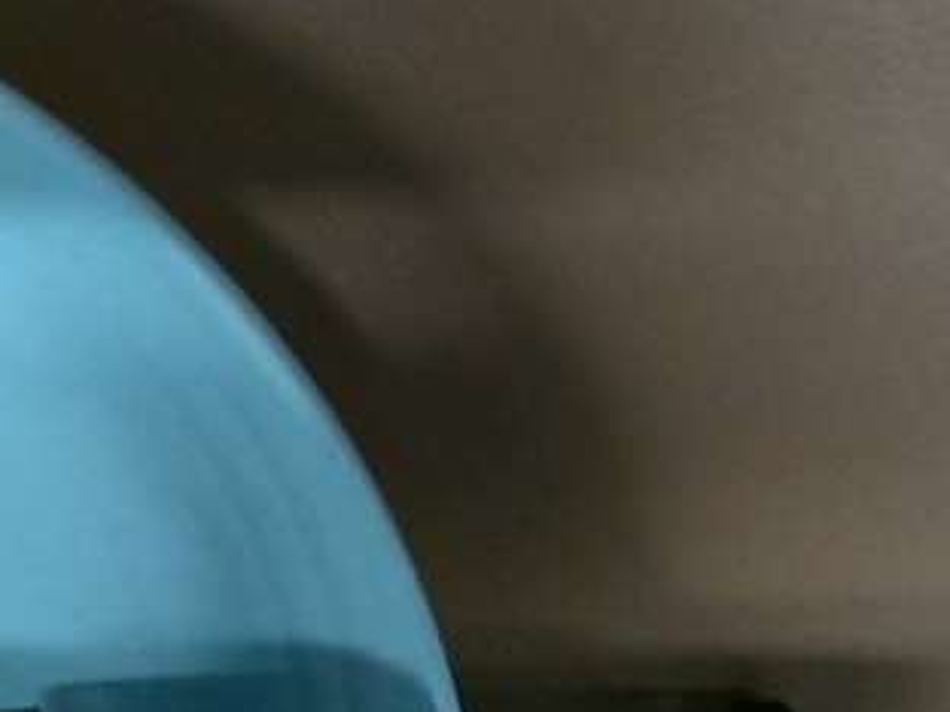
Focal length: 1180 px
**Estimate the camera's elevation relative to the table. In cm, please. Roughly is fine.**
13 centimeters

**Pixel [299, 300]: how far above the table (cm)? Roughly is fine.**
0 centimeters

